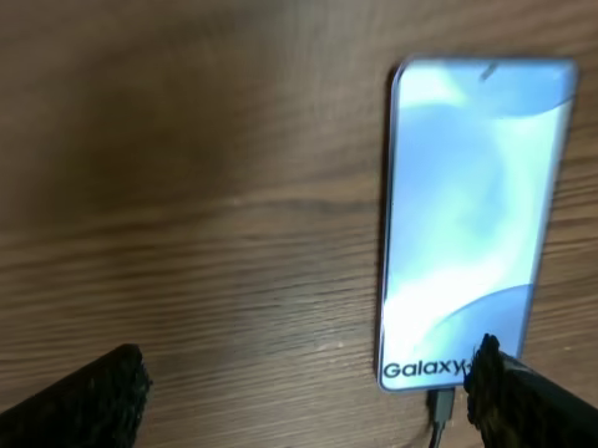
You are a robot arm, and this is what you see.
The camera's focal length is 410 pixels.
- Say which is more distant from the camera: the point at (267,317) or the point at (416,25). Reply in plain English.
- It would be the point at (267,317).
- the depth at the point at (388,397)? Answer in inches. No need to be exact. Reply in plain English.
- The point at (388,397) sits about 8 in away.
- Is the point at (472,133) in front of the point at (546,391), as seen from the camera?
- No
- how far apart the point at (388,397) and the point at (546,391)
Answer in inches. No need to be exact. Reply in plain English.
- About 6 in.
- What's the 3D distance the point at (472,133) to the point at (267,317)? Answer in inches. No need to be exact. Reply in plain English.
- Roughly 5 in.
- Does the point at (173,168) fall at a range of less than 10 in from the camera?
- Yes
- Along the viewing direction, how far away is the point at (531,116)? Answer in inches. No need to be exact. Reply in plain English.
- Roughly 6 in.
